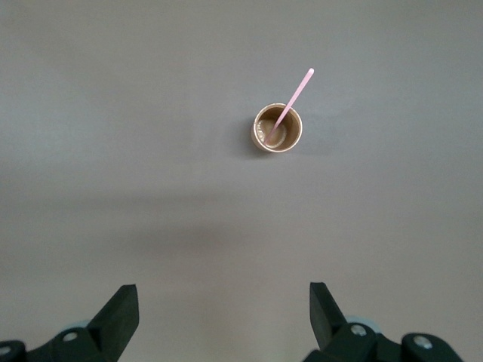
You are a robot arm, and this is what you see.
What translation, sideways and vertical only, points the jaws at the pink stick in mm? 109 millimetres to the right and 183 millimetres up
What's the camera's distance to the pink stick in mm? 417 millimetres
